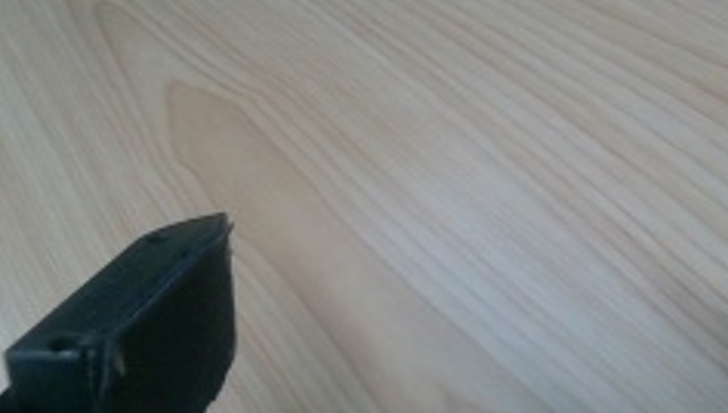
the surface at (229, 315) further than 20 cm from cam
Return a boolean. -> false
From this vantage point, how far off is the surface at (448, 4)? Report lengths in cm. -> 21.6 cm
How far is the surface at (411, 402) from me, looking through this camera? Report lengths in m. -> 0.129 m
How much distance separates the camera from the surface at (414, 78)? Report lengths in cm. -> 19.4 cm
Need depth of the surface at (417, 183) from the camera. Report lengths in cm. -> 16.7 cm
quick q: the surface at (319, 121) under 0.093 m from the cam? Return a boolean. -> false
